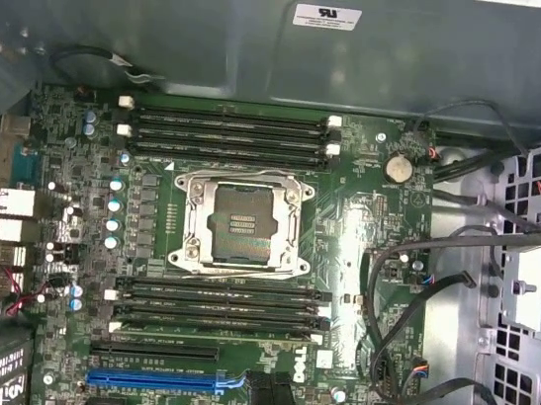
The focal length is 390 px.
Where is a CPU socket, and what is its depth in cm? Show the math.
Position in the image: (241, 231)
Endpoints: (185, 222), (299, 226)
Size in the image = √((299 - 185)² + (226 - 222)²) = 114 px
Physical size ≈ 8.4 cm
Distance = focal length × physical size / size in the image = 390 × 8.4 / 114 = 28.7 cm
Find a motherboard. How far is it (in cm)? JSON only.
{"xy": [208, 227], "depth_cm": 28.6}
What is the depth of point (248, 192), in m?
0.289
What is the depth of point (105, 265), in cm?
28.5
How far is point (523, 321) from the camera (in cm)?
21.8
